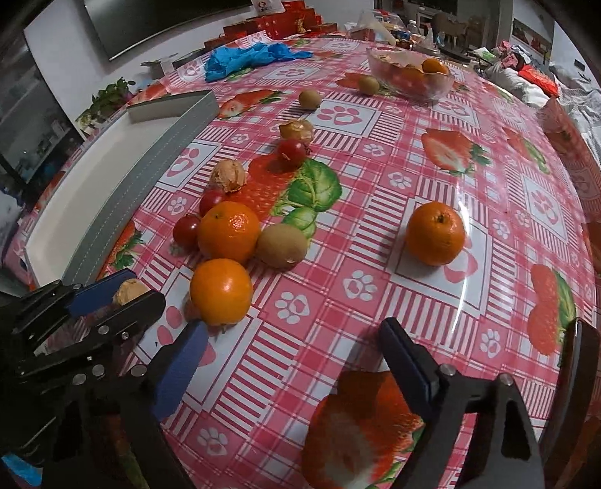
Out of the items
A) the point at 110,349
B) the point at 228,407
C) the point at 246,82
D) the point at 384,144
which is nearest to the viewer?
the point at 110,349

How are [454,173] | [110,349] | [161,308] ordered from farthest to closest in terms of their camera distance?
1. [454,173]
2. [161,308]
3. [110,349]

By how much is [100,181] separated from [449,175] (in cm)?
40.6

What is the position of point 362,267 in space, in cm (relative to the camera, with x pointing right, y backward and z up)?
(3.7, -13.6, -1.4)

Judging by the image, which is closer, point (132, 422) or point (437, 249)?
point (132, 422)

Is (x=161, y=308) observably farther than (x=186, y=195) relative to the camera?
No

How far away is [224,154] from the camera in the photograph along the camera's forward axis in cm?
20.7

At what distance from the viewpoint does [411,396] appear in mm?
67

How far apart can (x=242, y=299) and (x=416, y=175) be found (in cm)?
16.1

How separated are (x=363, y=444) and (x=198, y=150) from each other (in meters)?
0.280

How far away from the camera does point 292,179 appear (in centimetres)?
17.8

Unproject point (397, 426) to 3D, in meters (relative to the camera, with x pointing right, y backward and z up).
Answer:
(0.051, -0.087, -0.092)

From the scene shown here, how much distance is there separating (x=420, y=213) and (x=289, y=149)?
106 millimetres

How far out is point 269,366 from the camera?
11.3 cm

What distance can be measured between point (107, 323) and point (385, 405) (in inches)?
6.04

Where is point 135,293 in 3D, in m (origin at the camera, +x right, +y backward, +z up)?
(-0.106, -0.122, -0.030)

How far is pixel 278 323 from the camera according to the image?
125mm

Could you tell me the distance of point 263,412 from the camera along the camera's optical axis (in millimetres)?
100

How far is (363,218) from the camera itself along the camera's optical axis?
15.3 cm

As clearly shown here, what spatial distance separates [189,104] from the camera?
9.91 inches

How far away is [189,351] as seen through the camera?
8.5 centimetres

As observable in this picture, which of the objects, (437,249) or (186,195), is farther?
(186,195)

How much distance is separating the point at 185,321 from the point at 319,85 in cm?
31.9
